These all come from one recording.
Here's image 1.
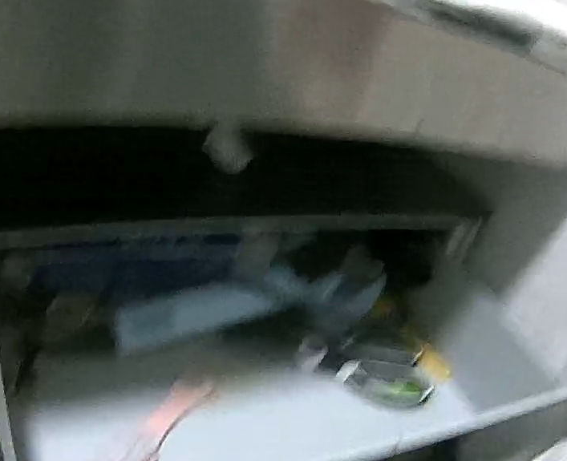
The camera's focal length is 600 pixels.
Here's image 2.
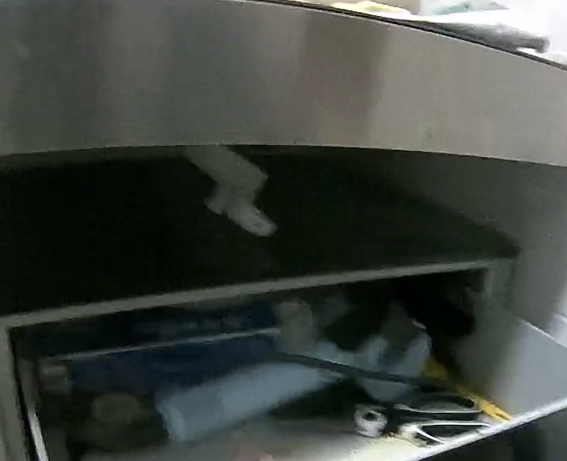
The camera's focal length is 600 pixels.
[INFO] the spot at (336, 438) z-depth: 465 mm
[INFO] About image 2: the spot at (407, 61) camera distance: 324 mm
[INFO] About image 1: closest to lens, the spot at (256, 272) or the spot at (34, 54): The spot at (34, 54)
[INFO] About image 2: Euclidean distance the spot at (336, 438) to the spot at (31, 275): 272 mm
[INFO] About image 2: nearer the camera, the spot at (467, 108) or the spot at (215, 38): The spot at (215, 38)
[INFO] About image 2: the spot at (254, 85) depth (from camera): 288 mm
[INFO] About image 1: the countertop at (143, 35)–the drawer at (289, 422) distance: 329 mm
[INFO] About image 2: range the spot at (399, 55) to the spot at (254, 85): 88 mm
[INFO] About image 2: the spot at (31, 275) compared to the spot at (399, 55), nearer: The spot at (399, 55)
